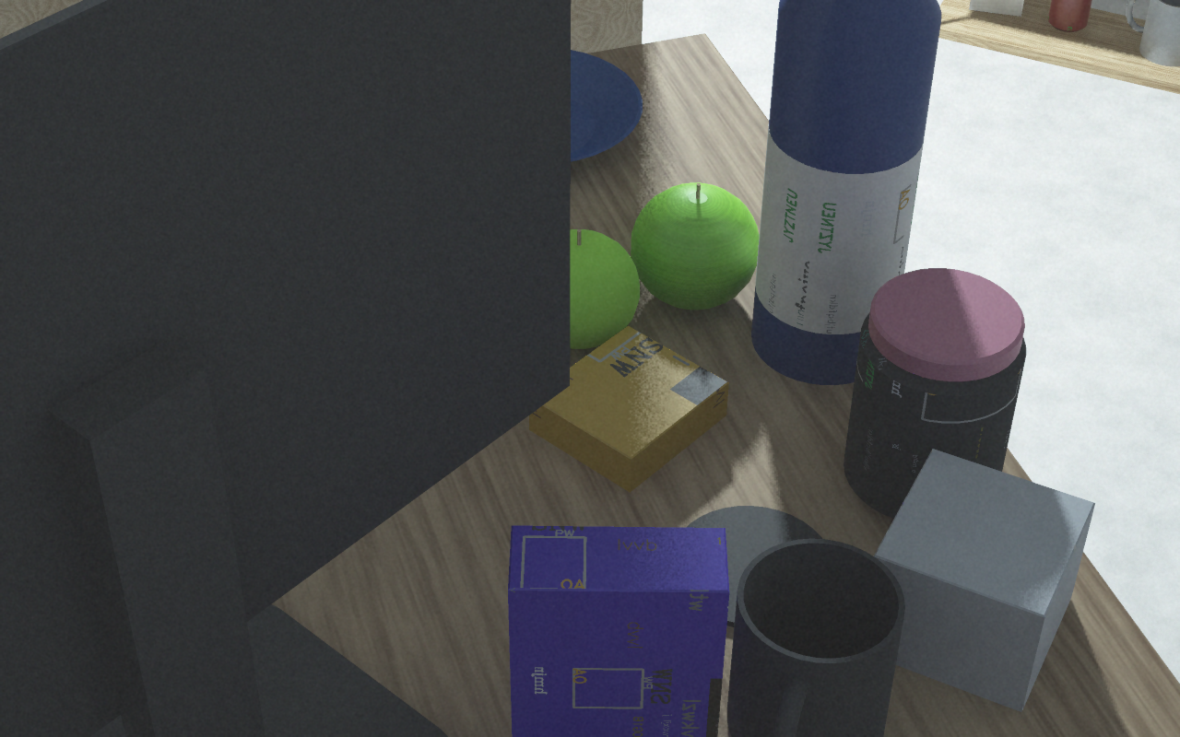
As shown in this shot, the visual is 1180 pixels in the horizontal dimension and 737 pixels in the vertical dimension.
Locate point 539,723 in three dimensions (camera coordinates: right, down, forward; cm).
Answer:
(-2.3, 16.1, 87.0)

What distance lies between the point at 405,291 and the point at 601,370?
28.3 cm

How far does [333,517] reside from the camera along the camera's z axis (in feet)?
2.936

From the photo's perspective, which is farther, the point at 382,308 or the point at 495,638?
the point at 495,638

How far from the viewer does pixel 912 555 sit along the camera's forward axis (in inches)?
37.49

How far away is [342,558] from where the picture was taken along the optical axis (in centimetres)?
104.7

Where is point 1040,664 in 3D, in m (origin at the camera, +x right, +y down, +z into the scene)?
(0.230, 0.151, 0.982)

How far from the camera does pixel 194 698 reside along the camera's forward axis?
2.722 ft

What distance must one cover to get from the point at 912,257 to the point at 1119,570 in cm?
61.9

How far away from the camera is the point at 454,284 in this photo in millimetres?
886

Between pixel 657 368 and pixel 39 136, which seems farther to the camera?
pixel 657 368

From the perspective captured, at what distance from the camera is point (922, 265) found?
2675mm

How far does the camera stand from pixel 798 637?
0.981 metres

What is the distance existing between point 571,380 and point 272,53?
0.425 metres

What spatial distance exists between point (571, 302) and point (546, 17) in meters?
0.311

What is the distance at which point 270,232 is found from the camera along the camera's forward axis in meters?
0.772

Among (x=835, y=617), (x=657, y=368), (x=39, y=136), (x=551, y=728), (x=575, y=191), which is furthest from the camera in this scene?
(x=575, y=191)

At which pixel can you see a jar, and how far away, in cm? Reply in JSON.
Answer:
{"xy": [932, 380], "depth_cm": 100.0}
